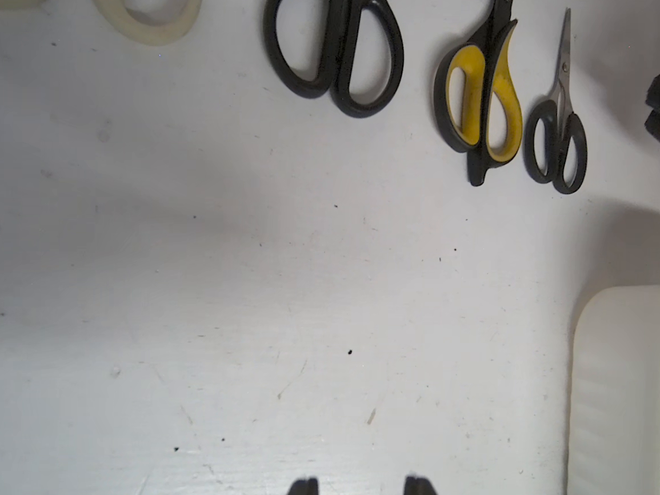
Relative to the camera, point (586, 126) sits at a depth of 10.7 in.
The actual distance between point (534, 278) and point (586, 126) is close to 4.6 in.
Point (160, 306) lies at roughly 6.2 in from the camera.
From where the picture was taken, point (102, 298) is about 5.9 in away.
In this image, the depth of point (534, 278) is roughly 9.6 in.
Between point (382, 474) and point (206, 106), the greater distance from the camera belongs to point (382, 474).
